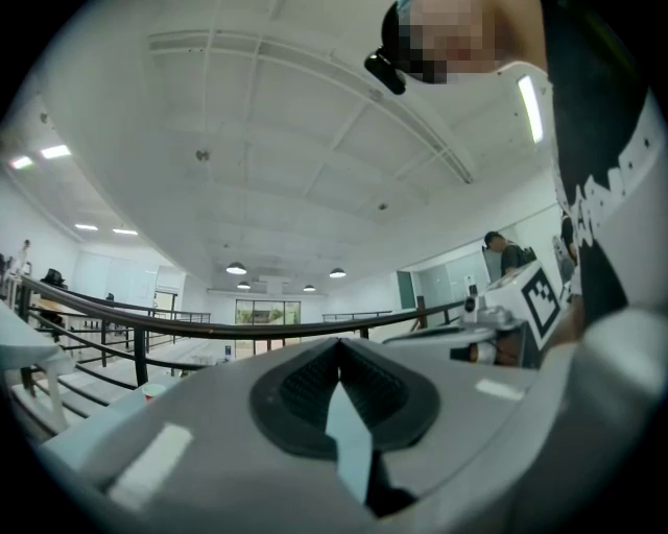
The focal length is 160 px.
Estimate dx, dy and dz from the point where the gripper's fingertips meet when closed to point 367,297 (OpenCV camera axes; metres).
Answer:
(1.271, 1.414, 6.335)

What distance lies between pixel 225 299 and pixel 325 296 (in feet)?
16.612

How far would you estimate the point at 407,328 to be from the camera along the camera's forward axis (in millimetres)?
3824

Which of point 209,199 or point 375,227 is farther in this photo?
point 375,227

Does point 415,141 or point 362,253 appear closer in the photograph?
point 415,141

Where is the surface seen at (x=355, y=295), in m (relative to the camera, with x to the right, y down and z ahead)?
(0.814, 1.488, 6.999)

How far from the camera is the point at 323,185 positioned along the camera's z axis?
3.461 meters

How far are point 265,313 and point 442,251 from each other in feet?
24.904

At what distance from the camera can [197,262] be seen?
4322 millimetres

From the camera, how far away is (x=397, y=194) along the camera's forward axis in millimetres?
3799

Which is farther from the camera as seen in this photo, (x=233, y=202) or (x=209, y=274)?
(x=209, y=274)

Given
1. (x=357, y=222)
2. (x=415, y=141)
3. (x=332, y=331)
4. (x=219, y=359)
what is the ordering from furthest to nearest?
(x=219, y=359)
(x=357, y=222)
(x=415, y=141)
(x=332, y=331)

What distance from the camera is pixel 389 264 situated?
5.175 meters

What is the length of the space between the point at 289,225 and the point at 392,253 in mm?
3495

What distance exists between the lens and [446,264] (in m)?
5.410

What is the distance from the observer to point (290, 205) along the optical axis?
4029mm

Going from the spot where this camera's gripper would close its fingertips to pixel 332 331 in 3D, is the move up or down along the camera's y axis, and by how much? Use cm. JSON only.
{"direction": "down", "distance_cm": 41.0}

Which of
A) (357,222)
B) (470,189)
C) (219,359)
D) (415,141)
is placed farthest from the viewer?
(219,359)

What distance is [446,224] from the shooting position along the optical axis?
3.586 meters

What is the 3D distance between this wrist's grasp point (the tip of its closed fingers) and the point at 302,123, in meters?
3.079

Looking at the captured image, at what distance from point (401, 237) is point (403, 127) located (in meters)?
3.218

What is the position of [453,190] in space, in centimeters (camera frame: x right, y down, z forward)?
(300.1, -188.1, 332.8)

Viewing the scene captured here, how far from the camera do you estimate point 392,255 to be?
5.071 meters

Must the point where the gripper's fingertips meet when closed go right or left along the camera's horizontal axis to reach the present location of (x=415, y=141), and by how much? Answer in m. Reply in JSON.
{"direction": "right", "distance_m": 1.448}

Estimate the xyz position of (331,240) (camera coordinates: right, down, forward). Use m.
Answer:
(-0.229, -0.862, 5.976)

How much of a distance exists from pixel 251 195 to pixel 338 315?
6.363 metres

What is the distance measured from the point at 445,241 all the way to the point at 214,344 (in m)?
10.269
